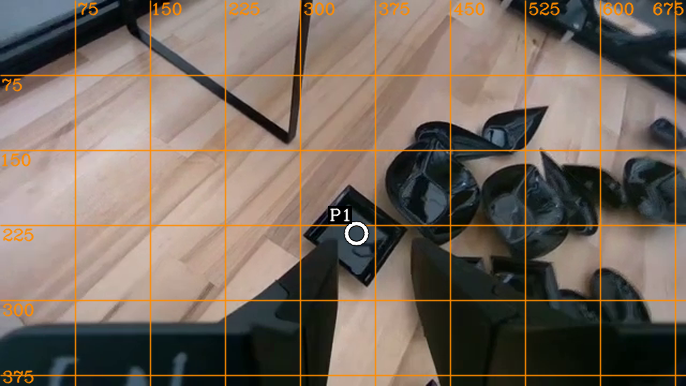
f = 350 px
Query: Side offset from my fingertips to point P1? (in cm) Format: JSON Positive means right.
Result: {"right_cm": -0.2}
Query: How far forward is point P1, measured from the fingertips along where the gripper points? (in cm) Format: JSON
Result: {"estimate_cm": 16.0}
